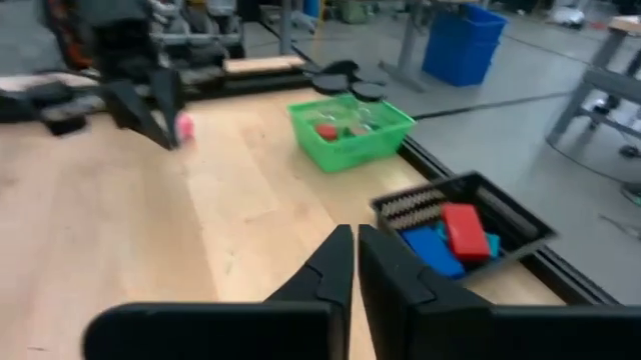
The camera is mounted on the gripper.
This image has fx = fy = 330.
<question>What's the range from the camera to the spot at (470,72), in m? A rough figure will do.</question>
<answer>3.0 metres</answer>
<question>What's the range from the camera to the spot at (166,230), in m? A rough figure will do.</question>
<answer>0.3 metres</answer>
<question>What's the range from the camera to the green tray located at (350,127), in m? A rough figure will do.</question>
<answer>0.5 metres</answer>
<question>What's the range from the camera to the black tray located at (511,222), in m? A rough figure will do.</question>
<answer>0.4 metres</answer>
<question>What's the range from the camera to the spot at (517,269), in m? A rough figure will do.</question>
<answer>0.3 metres</answer>
